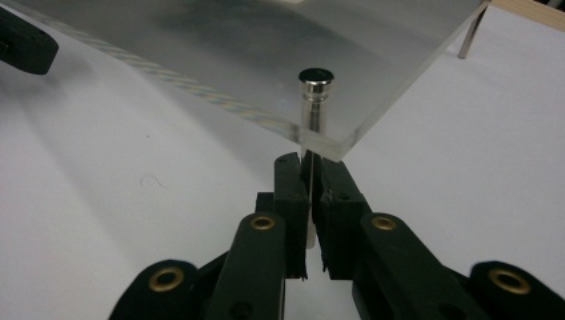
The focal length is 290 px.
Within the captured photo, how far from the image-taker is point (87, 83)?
20.4cm

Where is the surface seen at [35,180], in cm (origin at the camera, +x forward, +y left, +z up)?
(15.8, 13.6, -1.2)

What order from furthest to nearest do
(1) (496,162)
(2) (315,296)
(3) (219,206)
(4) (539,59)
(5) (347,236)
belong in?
(4) (539,59), (1) (496,162), (3) (219,206), (2) (315,296), (5) (347,236)

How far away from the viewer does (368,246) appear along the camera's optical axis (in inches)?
2.51

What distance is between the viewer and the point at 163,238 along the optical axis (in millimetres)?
142

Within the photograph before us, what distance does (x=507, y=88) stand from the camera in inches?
8.31

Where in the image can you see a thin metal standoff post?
(309,127)

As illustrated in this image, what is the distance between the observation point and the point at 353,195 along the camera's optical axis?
7.3 cm

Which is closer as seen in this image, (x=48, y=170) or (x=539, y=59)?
(x=48, y=170)

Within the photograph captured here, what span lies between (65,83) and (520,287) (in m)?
0.259

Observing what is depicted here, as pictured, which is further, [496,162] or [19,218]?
[496,162]

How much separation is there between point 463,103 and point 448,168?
62mm

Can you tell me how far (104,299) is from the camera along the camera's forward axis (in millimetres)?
125

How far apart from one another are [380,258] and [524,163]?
171 mm

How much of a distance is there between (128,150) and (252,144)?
0.074 m

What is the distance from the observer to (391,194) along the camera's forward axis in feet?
0.521

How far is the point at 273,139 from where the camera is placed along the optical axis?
17.9 centimetres

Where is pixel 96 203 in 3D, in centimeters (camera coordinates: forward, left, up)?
(15.1, 9.7, -2.3)
